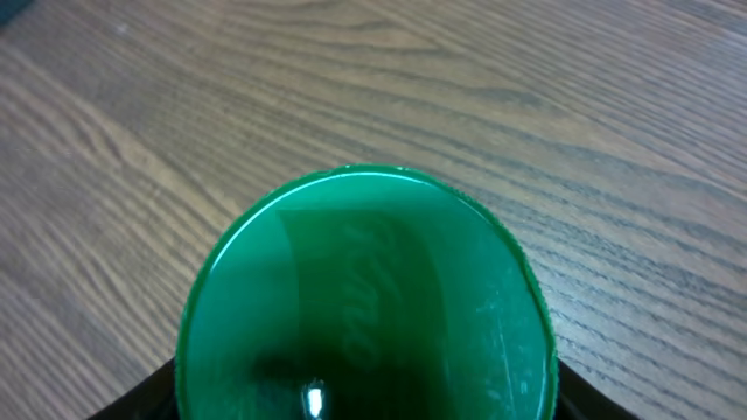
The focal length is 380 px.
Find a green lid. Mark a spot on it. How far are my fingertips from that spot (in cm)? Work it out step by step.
Where the fingertips would meet: at (369, 347), depth: about 9.5 cm
Green lid: at (367, 310), depth: about 6.9 cm
Ahead = object depth - fingertip depth = 6.9 - 9.5 = -2.6 cm
Right of the fingertips: about 0.0 cm
Down from the fingertips: about -1.6 cm
Total distance = sqrt(ahead^2 + right^2 + down^2) = sqrt((-2.6)^2 + 0.0^2 + (-1.6)^2) = 3.1 cm
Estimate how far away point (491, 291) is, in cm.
6.6
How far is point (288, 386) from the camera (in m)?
0.067
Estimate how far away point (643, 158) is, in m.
0.160
